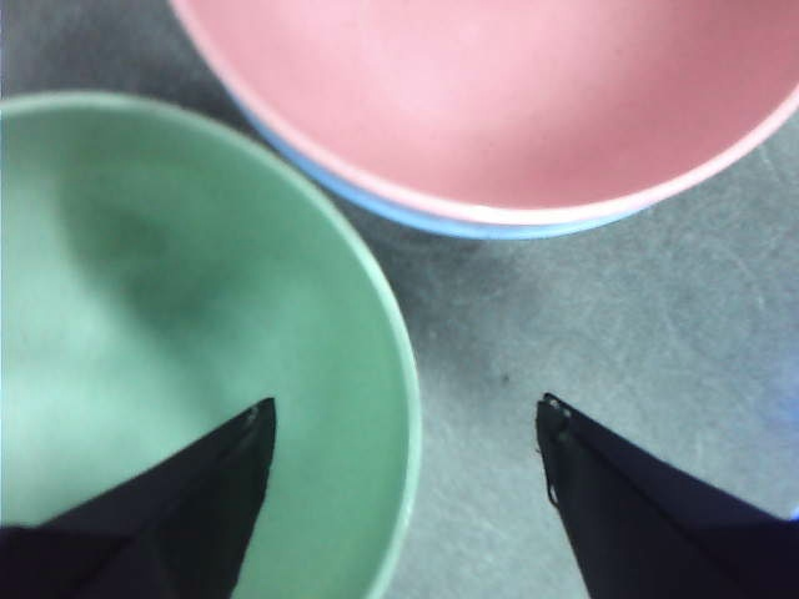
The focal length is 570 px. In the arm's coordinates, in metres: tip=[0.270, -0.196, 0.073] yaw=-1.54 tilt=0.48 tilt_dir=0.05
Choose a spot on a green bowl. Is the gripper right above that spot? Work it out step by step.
Green bowl: at (187, 283)
Spot straight below the gripper: (409, 414)
Gap right in the picture ≈ -0.073 m
Gap up in the picture ≈ 0.039 m
Picture right, in the arm's axes = (cos(yaw), sin(yaw)) = (cos(-1.54), sin(-1.54)) = (0.031, -1.000)
Picture up, in the arm's axes = (-sin(yaw), cos(yaw)) = (1.000, 0.031)
Move = gap right · picture right + gap up · picture up = -0.073 · (0.031, -1.000) + 0.039 · (1.000, 0.031) = (0.037, 0.074) m
New position = tip + move = (0.270, -0.196) + (0.037, 0.074) = (0.307, -0.122) m
Distance to move = √(0.037² + 0.074²) = 0.083 m
Lined up (within 0.02 m)? 0.083 ≥ 0.02, so no
